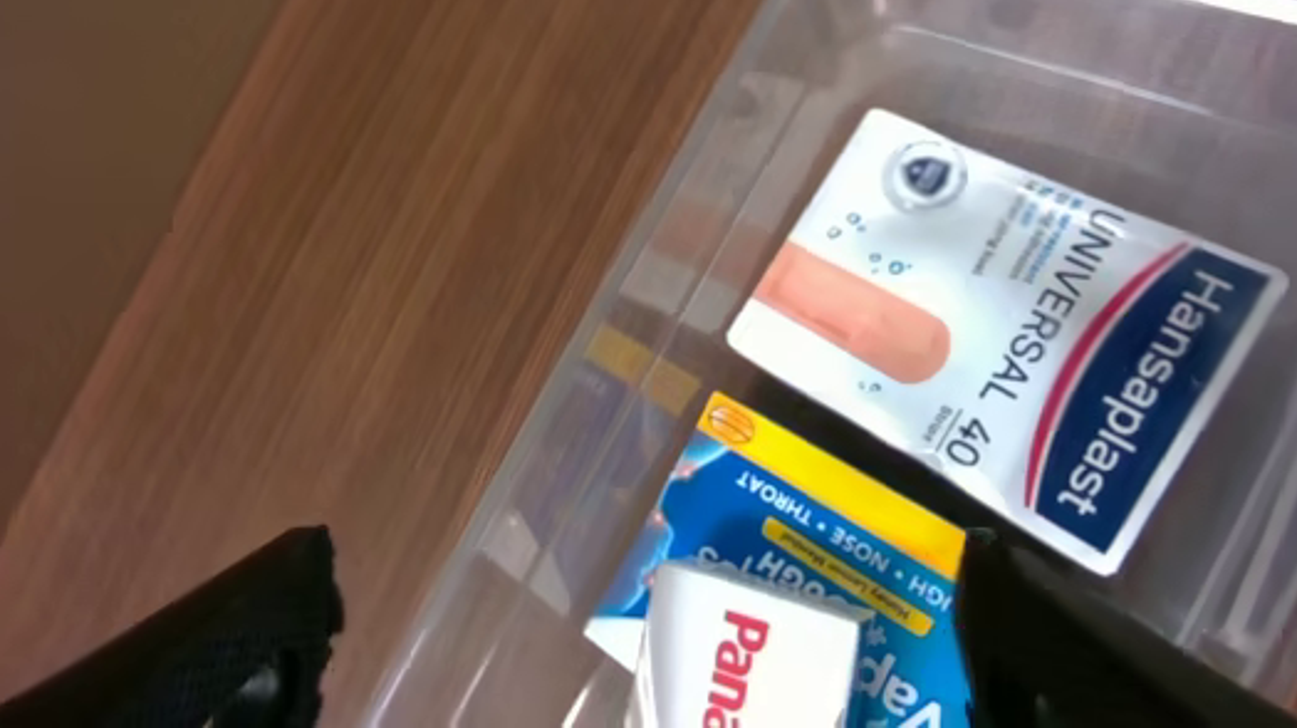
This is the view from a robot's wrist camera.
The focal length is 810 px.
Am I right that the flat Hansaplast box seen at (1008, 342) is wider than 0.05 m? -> Yep
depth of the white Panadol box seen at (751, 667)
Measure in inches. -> Somewhere near 7.3 in.
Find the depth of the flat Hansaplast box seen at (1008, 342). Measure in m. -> Roughly 0.194 m.
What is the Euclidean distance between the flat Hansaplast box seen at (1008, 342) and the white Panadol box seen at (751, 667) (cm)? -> Around 9.8 cm.
